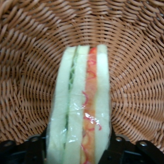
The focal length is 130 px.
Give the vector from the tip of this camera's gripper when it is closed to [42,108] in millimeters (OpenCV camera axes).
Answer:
(-57, -16, 32)

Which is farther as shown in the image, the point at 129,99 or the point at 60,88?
the point at 129,99

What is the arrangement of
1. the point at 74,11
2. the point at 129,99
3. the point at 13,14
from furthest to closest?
1. the point at 129,99
2. the point at 74,11
3. the point at 13,14

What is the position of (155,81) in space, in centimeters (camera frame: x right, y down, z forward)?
(10.2, -0.1, 17.6)

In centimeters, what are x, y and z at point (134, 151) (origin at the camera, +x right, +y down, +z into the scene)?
(4.1, 5.5, 10.0)

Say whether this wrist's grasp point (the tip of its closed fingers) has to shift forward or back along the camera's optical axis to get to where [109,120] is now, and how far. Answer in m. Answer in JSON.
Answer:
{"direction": "back", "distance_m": 0.055}

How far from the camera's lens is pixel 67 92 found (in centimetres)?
11.5

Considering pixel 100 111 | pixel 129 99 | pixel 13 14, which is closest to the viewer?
pixel 100 111

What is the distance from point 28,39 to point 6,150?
0.412ft

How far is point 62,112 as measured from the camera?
11.0 centimetres

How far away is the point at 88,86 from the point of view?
0.12 metres

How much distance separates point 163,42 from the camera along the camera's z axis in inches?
6.33

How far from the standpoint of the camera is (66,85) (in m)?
0.12

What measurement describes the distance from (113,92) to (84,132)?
0.307ft

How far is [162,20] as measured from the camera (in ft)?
0.47

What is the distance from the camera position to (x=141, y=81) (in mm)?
178

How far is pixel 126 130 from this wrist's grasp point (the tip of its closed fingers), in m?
0.07

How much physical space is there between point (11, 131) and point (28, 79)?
7.4cm

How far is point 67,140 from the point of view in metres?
0.10

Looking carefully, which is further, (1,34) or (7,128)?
(7,128)

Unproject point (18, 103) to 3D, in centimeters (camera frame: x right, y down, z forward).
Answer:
(-9.1, 3.2, 19.5)

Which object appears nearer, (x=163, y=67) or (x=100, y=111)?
(x=100, y=111)

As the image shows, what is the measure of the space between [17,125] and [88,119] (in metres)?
0.13

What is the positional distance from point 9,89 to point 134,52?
177 mm

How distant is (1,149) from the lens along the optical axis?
10.3cm

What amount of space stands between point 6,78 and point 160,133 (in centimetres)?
22.8

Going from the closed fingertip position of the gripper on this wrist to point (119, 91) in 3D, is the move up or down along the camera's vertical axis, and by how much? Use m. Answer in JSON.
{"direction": "up", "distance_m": 0.041}
